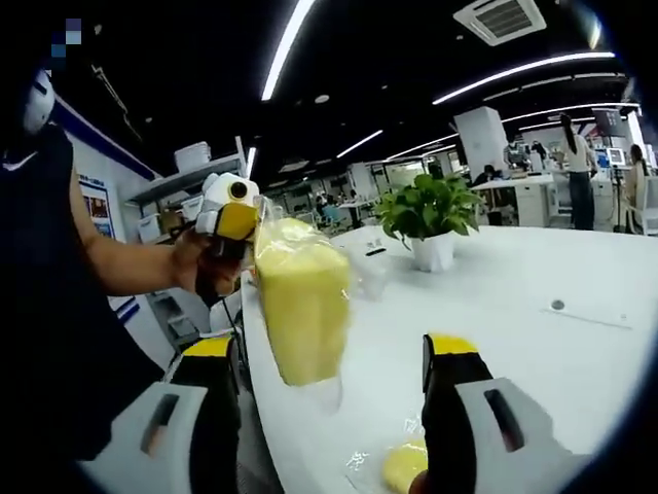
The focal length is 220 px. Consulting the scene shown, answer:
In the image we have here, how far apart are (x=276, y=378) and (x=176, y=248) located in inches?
13.25

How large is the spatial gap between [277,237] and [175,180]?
2367 millimetres

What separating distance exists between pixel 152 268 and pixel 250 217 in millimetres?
232

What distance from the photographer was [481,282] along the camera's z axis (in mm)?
494

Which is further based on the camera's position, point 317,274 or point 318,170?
point 318,170

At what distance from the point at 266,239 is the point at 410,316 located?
0.481m

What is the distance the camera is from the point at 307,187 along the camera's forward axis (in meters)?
6.340

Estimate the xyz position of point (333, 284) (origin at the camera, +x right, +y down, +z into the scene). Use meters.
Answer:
(0.001, 0.016, 0.083)

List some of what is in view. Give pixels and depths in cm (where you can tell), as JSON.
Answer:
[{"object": "clear bag", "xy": [300, 298]}, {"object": "white tabletop", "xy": [535, 309]}, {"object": "potted plant", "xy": [430, 221], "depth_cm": 56.4}]

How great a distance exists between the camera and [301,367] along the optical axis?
94 millimetres

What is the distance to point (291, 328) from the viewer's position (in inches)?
3.36

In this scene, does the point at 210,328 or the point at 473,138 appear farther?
the point at 473,138

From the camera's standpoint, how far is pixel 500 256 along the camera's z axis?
57.5 centimetres

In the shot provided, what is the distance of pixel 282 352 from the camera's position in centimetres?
9.0

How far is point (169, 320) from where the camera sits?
1.882 meters

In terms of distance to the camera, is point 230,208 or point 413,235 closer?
point 230,208

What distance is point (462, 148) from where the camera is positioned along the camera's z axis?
188.47 inches

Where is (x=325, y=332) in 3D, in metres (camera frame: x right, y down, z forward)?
(-0.002, 0.039, 0.090)
